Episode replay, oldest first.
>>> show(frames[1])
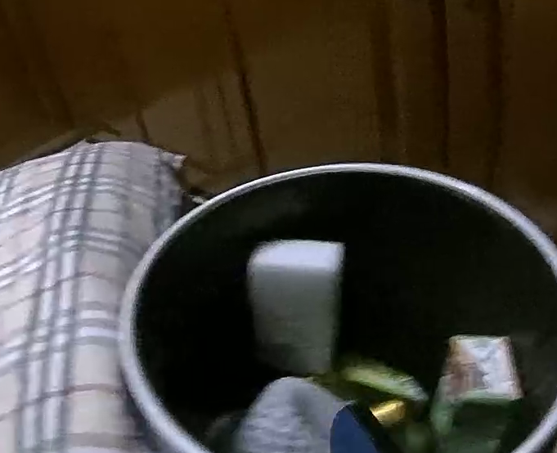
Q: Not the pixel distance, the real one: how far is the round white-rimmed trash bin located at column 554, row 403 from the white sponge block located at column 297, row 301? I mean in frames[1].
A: 0.136 m.
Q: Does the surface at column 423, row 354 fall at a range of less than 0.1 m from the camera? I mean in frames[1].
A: No.
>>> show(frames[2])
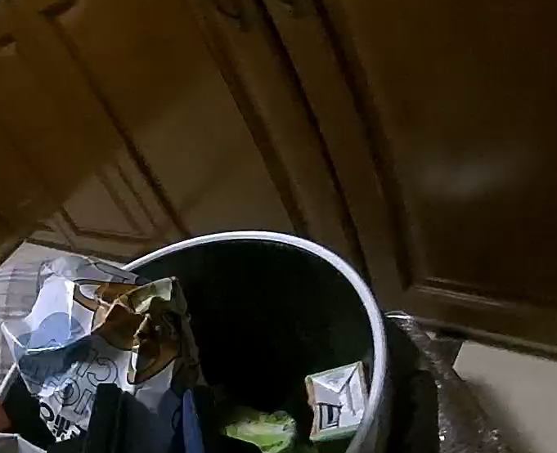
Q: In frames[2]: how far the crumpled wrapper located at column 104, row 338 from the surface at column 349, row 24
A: 0.450 m.
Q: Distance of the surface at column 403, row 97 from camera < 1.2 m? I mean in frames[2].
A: Yes.
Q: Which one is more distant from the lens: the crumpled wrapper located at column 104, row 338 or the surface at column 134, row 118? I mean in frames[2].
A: The surface at column 134, row 118.
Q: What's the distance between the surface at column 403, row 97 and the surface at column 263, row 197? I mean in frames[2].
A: 0.300 m.
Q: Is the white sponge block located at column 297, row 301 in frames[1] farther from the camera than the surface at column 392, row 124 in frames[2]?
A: No.
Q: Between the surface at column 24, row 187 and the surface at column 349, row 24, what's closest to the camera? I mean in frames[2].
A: The surface at column 349, row 24.
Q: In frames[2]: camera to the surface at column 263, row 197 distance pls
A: 0.755 m.
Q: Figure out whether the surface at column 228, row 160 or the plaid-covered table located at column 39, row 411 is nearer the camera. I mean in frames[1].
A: The plaid-covered table located at column 39, row 411.
